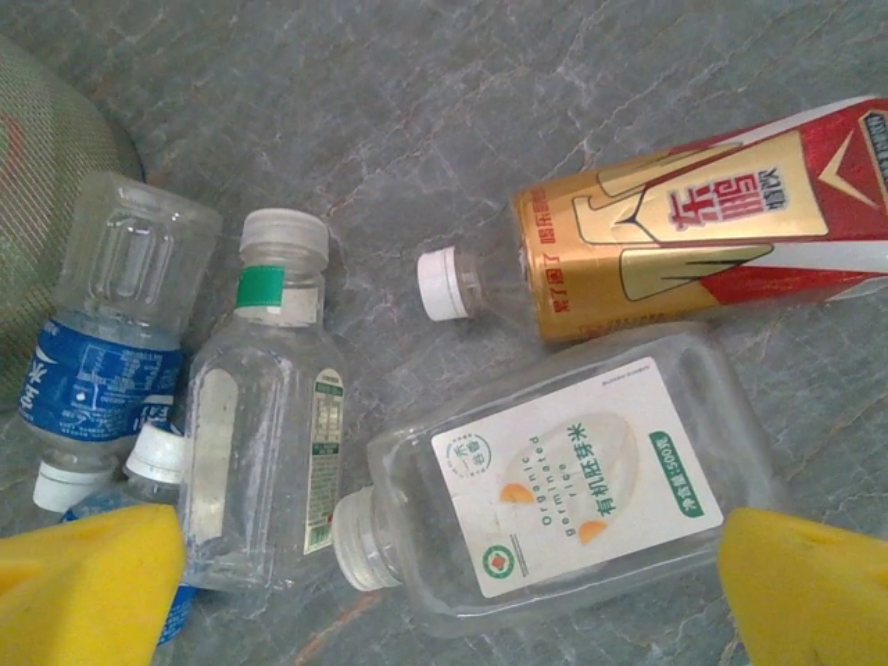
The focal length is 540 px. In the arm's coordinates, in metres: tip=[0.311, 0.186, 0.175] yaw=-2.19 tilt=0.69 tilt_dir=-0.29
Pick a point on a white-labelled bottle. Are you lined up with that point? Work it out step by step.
White-labelled bottle: at (569, 486)
Going straight down, the gripper lands at: (527, 480)
Error right in the picture ≈ 0.015 m
Error up in the picture ≈ -0.002 m
Picture right, in the arm's axes = (cos(yaw), sin(yaw)) = (cos(-2.19), sin(-2.19)) = (-0.580, -0.814)
Picture up, in the arm's axes = (-sin(yaw), cos(yaw)) = (0.814, -0.580)
Move = error right * picture right + error up * picture up = 0.015 * (-0.580, -0.814) + (-0.002) * (0.814, -0.580) = (-0.010, -0.011) m
Target = tip + move = (0.311, 0.186) + (-0.010, -0.011) = (0.301, 0.175) m
Distance to move = sqrt((-0.010)^2 + (-0.011)^2) = 0.015 m
Lined up (within 0.02 m)? 0.015 < 0.02, so yes
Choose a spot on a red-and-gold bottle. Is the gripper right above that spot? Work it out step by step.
Red-and-gold bottle: at (708, 224)
Going straight down, the gripper lands at: (527, 480)
Error right in the picture ≈ 0.065 m
Error up in the picture ≈ 0.087 m
Picture right, in the arm's axes = (cos(yaw), sin(yaw)) = (cos(-2.19), sin(-2.19)) = (-0.580, -0.814)
Picture up, in the arm's axes = (-sin(yaw), cos(yaw)) = (0.814, -0.580)
Move = error right * picture right + error up * picture up = 0.065 * (-0.580, -0.814) + 0.087 * (0.814, -0.580) = (0.033, -0.103) m
Target = tip + move = (0.311, 0.186) + (0.033, -0.103) = (0.344, 0.083) m
Distance to move = sqrt(0.033^2 + (-0.103)^2) = 0.108 m
Lined up (within 0.02 m)? 0.108 >= 0.02, so no
